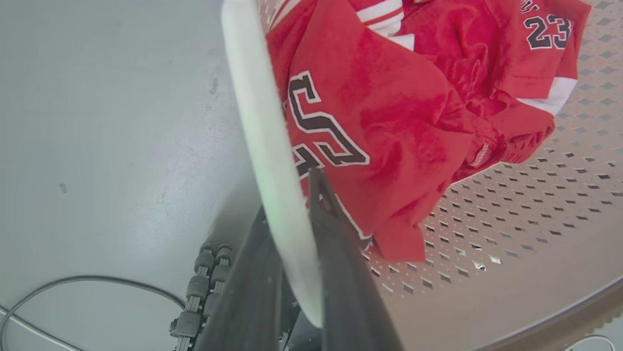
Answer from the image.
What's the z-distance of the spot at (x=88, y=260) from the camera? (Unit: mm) around 378 mm
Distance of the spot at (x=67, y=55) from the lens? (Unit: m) around 0.309 m
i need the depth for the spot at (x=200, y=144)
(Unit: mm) around 351 mm
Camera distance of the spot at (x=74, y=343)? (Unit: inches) around 16.4 in
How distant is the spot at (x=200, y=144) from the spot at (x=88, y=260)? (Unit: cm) around 23.3 cm
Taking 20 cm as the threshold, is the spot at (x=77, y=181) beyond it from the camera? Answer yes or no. yes
